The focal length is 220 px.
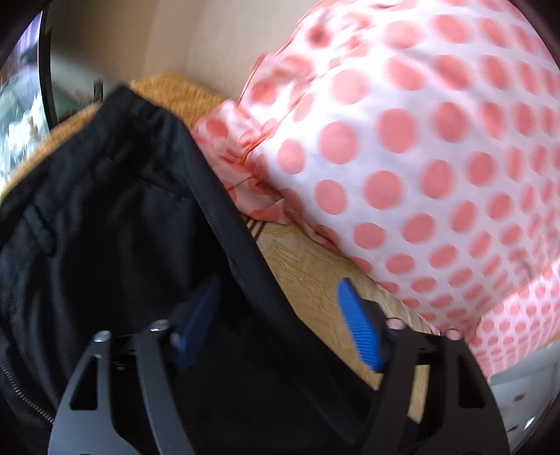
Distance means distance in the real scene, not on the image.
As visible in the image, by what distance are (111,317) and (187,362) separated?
9.1 centimetres

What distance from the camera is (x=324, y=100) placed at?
13.1 cm

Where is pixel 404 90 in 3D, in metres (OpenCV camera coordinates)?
(0.079, -0.088, 0.099)

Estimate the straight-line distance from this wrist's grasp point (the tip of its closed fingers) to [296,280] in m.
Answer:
0.046

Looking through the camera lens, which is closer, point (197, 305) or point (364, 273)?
point (197, 305)

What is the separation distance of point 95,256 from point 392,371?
0.170 m

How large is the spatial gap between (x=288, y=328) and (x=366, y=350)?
1.92 inches

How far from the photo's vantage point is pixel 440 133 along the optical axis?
0.331ft

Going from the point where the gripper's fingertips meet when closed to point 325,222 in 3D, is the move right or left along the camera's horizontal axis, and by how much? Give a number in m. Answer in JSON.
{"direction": "right", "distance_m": 0.039}

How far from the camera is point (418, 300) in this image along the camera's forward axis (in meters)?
0.188

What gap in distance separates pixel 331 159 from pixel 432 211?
8.5 centimetres

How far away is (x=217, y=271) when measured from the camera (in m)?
0.136

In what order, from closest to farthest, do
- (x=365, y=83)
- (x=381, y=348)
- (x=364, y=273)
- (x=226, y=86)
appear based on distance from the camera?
(x=381, y=348), (x=365, y=83), (x=364, y=273), (x=226, y=86)

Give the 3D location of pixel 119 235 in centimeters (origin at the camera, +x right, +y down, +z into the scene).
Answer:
(-11.1, 0.5, 11.9)

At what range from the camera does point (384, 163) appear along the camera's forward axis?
0.125 m

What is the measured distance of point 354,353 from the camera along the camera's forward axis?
16.4 cm

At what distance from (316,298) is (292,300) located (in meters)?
0.024

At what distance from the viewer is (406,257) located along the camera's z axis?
0.160m

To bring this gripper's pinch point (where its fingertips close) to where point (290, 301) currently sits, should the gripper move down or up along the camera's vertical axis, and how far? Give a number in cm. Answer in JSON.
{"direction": "down", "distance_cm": 2.2}

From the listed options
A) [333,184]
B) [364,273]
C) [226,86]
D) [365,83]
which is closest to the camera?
[365,83]

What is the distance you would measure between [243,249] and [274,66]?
157 millimetres

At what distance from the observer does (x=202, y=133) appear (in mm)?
185

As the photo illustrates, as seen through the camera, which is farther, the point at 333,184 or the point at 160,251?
the point at 333,184

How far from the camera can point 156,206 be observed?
0.457ft

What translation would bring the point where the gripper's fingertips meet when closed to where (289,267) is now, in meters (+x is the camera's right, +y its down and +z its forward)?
(0.008, -0.003, 0.045)

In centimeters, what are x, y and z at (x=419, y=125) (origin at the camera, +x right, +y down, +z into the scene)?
(8.9, -6.6, 10.4)
